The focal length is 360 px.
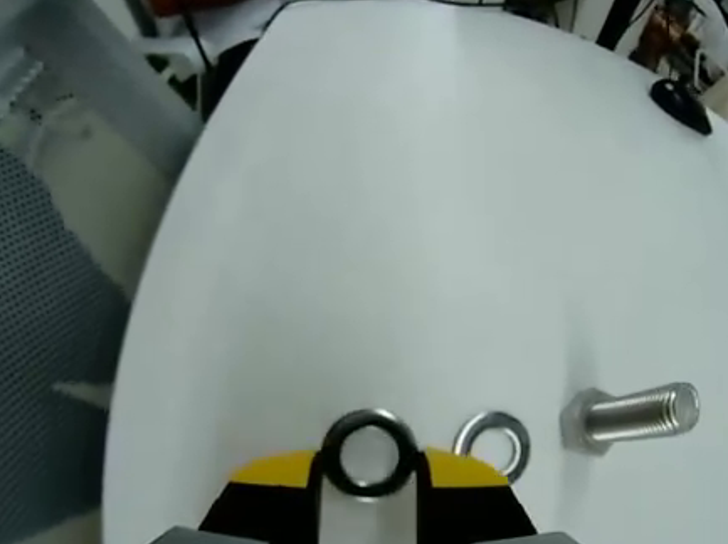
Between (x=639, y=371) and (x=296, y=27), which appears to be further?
(x=296, y=27)

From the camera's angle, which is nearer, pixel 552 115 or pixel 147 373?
pixel 147 373

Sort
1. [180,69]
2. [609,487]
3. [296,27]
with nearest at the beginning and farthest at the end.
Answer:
[609,487]
[296,27]
[180,69]

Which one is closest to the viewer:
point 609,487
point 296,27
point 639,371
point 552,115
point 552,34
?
point 609,487

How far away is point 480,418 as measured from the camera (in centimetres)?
13.6

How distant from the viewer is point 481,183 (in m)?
0.190

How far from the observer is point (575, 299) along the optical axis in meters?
0.162

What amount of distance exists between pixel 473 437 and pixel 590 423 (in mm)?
53

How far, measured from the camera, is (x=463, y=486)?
0.077m

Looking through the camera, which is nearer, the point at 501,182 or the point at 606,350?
the point at 606,350

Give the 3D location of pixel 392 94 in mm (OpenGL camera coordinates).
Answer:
(20, 121, -222)

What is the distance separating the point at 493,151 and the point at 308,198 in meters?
0.116

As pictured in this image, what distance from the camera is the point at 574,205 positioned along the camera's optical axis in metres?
0.188

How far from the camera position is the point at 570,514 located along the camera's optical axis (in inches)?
4.54

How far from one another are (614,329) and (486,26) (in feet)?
1.034

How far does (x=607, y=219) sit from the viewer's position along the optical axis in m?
0.186

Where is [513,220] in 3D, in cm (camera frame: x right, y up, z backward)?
(8.1, 2.9, -18.0)

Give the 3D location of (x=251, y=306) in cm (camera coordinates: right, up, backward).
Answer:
(-5.1, -1.5, -15.6)

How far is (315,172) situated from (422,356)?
11.3 centimetres

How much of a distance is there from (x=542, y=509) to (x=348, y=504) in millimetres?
87

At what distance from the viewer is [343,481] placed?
11.6 cm

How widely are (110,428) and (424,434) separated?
14.8 centimetres

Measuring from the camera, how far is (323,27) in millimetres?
270
